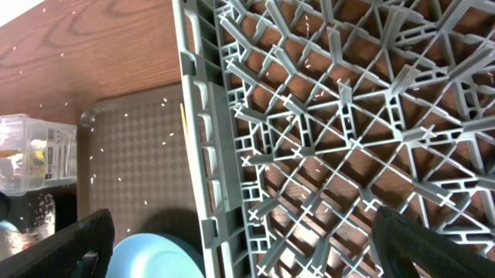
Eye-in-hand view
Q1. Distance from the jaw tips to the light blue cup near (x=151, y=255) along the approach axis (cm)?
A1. In the gripper's forward direction, the gap from the tips to the light blue cup near (x=151, y=255) measures 20.7 cm.

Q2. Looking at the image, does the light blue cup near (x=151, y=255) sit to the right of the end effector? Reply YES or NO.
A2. NO.

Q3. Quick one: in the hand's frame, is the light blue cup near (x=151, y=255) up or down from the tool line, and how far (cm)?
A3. The up/down move of the end effector in its own frame that lines it up with the light blue cup near (x=151, y=255) is 25.9 cm down.

